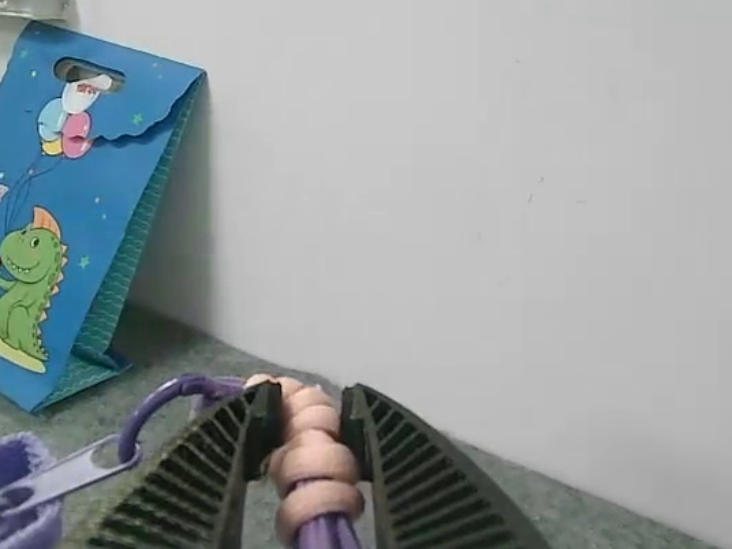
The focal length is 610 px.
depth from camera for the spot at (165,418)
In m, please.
About 0.401 meters.
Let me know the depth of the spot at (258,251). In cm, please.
About 43.0 centimeters.
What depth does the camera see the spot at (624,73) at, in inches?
About 11.5 inches.
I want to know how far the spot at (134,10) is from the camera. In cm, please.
About 40.0 centimeters.
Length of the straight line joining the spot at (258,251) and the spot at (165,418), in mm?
About 126 millimeters.
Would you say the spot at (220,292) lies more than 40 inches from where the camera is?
No.
